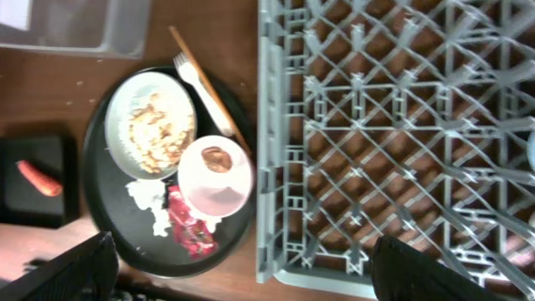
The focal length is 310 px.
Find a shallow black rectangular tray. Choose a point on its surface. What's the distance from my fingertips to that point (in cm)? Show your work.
Where the fingertips would meet: pixel (244, 250), depth ≈ 9.5 cm
Shallow black rectangular tray: pixel (12, 203), depth ≈ 68.1 cm
Ahead = object depth − fingertip depth = 68.1 − 9.5 = 58.6 cm
Right of the fingertips ≈ -52.3 cm
Down from the fingertips ≈ 11.1 cm
Total distance = √(ahead² + right² + down²) = √(58.6² + (-52.3)² + 11.1²) = 79.3 cm
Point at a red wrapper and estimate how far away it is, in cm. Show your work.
Location: (194, 237)
Edges: (168, 202), (207, 254)
Apparent size = √((207 − 168)² + (254 − 202)²) = 65 px
Physical size ≈ 10.4 cm
Distance from the camera = focal length × physical size / apparent size = 310 × 10.4 / 65 = 49.6 cm
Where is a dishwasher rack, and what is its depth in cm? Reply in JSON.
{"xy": [402, 86], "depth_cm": 38.4}
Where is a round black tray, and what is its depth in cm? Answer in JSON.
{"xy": [151, 253], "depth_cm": 54.1}
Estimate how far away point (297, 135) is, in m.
0.441
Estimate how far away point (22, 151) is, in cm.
67.0
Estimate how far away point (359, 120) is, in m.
0.407
